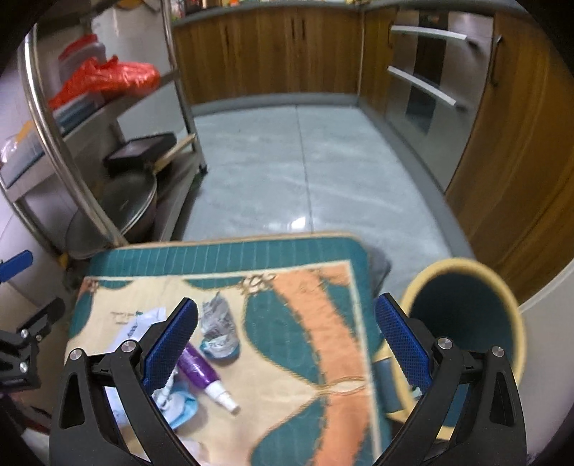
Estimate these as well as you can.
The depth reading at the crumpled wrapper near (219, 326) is 8.3 inches.
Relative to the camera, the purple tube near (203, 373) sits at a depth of 7.7 inches.
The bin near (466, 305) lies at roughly 10.9 inches from the camera.
